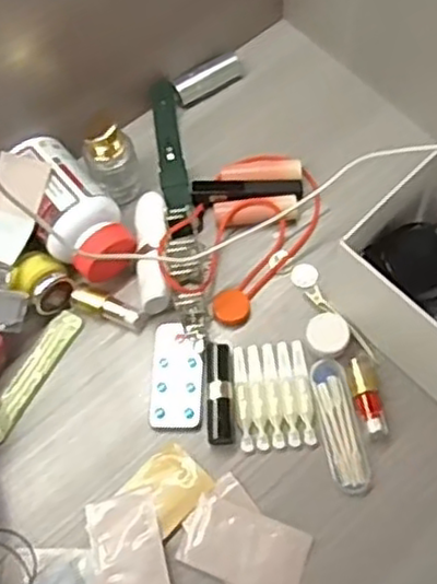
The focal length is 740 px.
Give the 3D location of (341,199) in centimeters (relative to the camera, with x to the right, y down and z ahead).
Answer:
(11.0, -8.3, 65.0)

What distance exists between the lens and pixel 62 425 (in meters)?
0.587

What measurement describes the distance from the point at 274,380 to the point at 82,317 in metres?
0.168

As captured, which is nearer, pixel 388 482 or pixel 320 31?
pixel 388 482

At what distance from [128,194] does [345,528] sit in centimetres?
33.8

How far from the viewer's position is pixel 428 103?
65.8cm

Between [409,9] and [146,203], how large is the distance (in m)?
0.277

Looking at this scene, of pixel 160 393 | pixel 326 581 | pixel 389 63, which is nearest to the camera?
pixel 326 581

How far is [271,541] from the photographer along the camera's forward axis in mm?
540

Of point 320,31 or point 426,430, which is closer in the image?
point 426,430

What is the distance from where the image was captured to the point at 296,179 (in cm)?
64.9

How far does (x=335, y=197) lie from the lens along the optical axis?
65.2 centimetres

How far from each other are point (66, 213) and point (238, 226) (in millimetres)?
146

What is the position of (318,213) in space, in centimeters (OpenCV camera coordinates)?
(9.0, -7.0, 65.1)

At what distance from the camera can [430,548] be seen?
532 millimetres

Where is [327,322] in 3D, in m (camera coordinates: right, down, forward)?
(0.087, 0.024, 0.589)

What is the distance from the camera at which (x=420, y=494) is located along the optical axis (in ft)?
1.784

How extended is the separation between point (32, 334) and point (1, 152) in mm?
151

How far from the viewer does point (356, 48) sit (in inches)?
26.58

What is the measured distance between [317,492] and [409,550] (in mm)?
75

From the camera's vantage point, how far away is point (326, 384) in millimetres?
582

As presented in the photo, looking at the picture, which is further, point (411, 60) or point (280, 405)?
point (411, 60)

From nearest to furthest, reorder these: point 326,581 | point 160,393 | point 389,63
point 326,581 < point 160,393 < point 389,63
